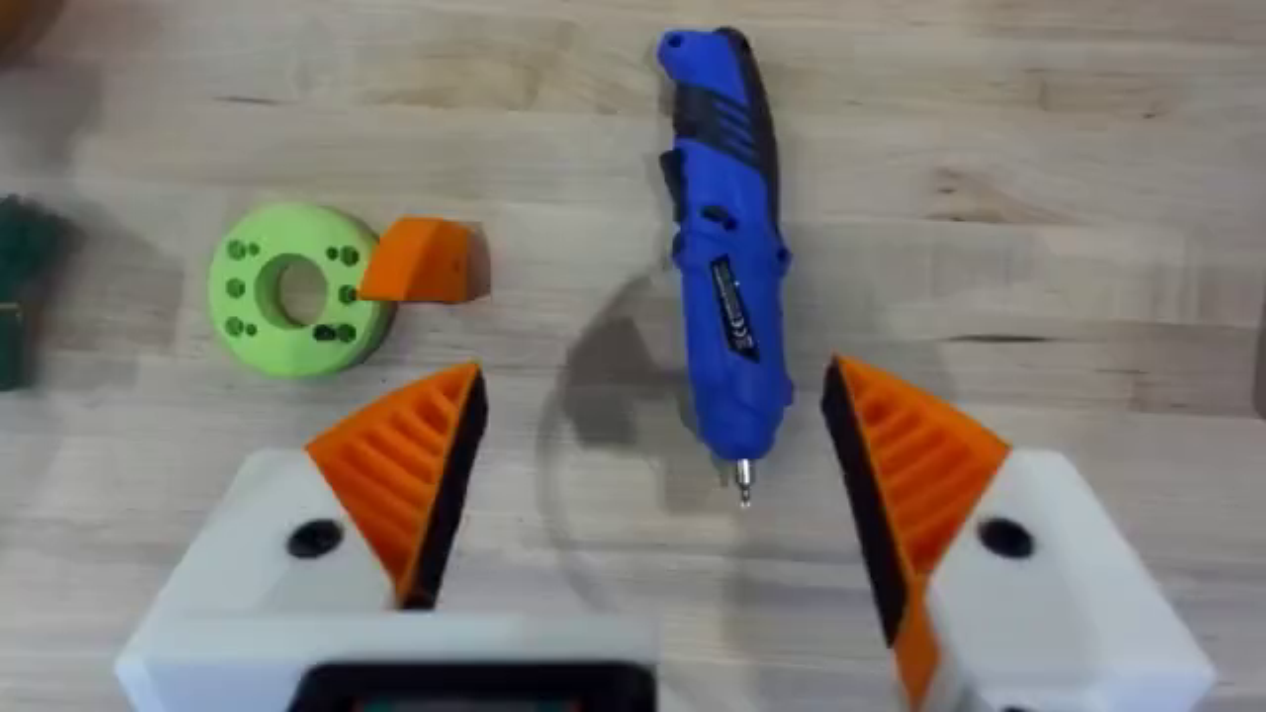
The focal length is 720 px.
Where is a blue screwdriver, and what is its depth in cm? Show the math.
Pixel: (732, 256)
Edge pixels: (681, 272), (790, 258)
Span in the image = sqrt((790 - 681)**2 + (272 - 258)**2) = 110 px
True span ~ 5.4 cm
Distance from the camera = focal length * true span / span in the image = 720 * 5.4 / 110 = 35.3 cm
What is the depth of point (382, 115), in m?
0.376
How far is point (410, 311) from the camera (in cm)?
38.1
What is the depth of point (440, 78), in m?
0.374
